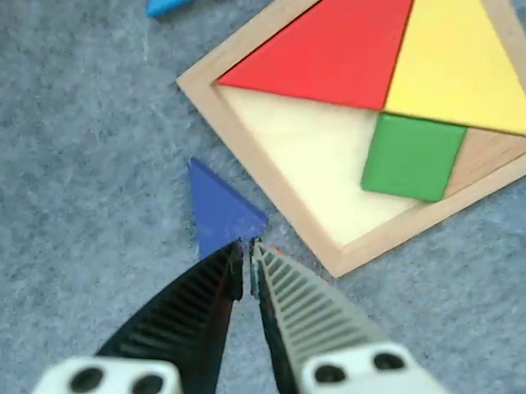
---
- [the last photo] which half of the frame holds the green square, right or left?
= right
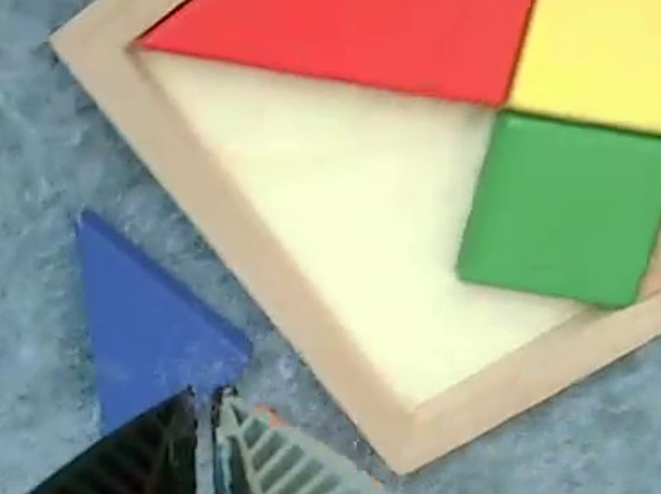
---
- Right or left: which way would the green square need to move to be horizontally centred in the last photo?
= left
